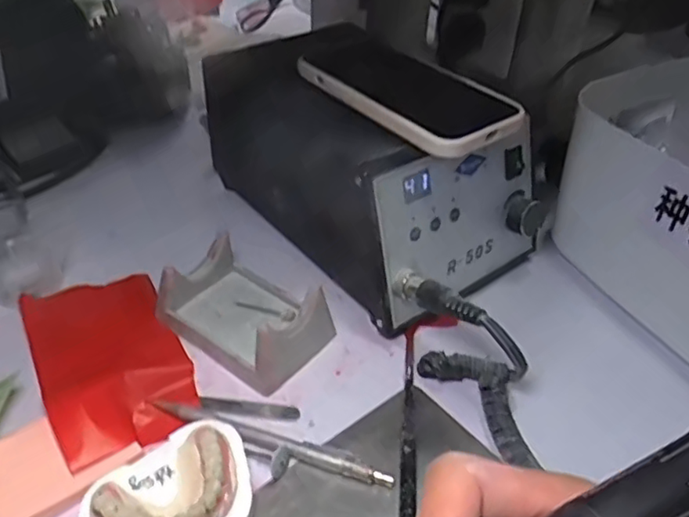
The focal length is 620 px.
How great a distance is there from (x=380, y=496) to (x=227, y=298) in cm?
16.4

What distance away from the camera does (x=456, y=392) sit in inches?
14.34

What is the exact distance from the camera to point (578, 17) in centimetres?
60.5

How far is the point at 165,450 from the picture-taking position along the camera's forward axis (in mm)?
314

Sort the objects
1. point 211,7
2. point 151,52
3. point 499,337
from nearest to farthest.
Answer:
point 499,337 → point 151,52 → point 211,7

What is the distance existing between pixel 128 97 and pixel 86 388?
327 mm

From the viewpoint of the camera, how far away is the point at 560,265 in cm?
44.5

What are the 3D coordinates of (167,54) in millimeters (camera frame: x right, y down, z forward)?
(-167, -193, 589)

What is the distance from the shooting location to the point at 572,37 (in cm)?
61.8

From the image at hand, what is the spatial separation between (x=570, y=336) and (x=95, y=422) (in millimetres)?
297

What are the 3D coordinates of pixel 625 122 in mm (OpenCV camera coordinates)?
(262, -127, 580)

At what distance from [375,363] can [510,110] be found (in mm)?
177

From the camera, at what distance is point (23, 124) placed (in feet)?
1.66

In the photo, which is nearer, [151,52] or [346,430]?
[346,430]

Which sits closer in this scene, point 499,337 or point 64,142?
point 499,337

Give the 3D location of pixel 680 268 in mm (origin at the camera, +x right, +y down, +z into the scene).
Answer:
(195, 6, 360)

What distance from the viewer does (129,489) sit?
298 millimetres

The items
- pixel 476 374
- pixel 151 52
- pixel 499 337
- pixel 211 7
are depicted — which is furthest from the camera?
pixel 211 7

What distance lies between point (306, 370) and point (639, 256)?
21.7 cm

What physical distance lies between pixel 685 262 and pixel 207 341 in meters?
0.28

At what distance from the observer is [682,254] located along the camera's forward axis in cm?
35.7

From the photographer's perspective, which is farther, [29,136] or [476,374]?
[29,136]

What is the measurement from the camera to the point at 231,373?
0.37m
